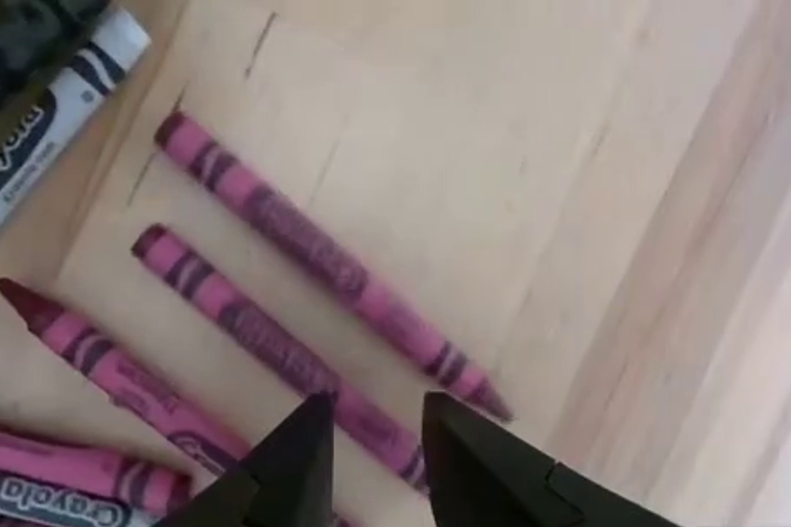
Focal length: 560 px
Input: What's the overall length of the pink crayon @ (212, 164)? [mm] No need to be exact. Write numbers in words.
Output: ninety-six millimetres
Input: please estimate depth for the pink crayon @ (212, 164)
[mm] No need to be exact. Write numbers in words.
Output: one hundred fourteen millimetres
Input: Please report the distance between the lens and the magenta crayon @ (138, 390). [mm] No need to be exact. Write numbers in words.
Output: one hundred ten millimetres
